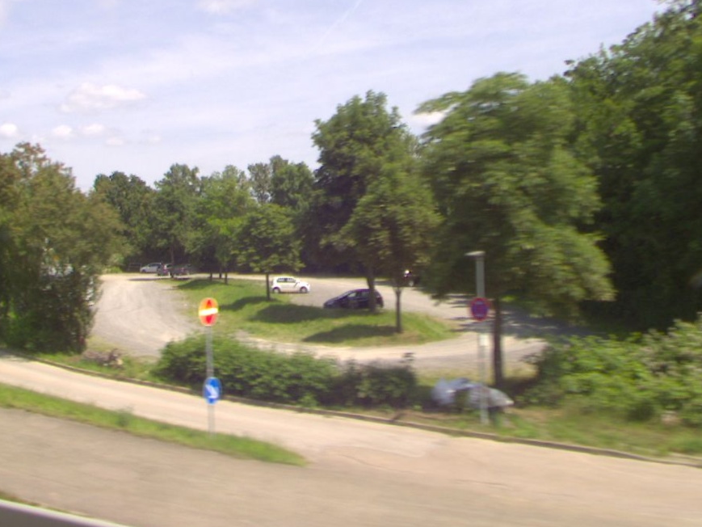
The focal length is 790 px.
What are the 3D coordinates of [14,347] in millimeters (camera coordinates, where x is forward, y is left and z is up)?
(35638, 15767, -3756)

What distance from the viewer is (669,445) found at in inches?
733

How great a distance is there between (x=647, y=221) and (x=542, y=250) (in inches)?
660

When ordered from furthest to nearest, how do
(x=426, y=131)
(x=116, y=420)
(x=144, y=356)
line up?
(x=144, y=356)
(x=426, y=131)
(x=116, y=420)

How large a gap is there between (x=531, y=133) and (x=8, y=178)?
25233 millimetres

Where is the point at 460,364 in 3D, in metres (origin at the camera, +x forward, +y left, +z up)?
(30.37, -4.06, -3.65)

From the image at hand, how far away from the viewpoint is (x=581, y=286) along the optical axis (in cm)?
2160

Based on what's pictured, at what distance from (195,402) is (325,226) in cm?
2310

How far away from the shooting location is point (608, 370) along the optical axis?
75.3 feet

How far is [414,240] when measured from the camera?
3660 centimetres

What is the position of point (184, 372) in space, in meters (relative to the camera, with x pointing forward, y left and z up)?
(26.23, 5.62, -3.52)

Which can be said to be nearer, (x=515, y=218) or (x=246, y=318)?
(x=515, y=218)

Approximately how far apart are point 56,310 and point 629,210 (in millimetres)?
25300

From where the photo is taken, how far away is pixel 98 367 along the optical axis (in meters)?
29.2

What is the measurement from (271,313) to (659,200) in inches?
1001

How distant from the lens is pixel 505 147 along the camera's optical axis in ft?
66.1

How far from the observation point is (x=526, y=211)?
20.5m

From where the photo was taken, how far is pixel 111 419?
18203 mm

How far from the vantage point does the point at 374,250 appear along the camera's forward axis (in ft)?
123

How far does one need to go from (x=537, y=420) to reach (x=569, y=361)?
4.09 meters

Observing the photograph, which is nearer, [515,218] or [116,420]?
[116,420]

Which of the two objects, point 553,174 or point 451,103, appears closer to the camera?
point 553,174

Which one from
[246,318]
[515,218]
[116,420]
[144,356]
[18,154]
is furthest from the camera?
[246,318]
